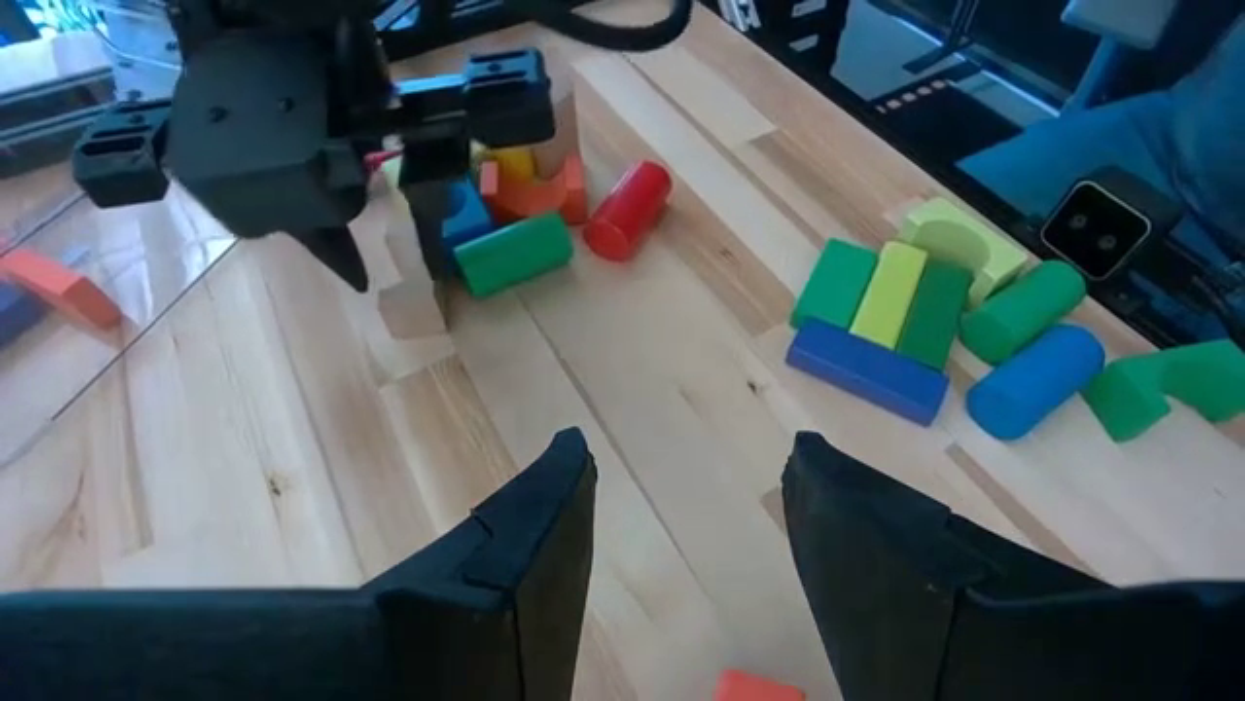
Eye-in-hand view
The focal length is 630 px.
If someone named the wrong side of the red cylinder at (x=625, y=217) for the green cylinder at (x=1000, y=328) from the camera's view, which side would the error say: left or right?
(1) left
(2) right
1
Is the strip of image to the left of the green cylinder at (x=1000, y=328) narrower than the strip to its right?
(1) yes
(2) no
2
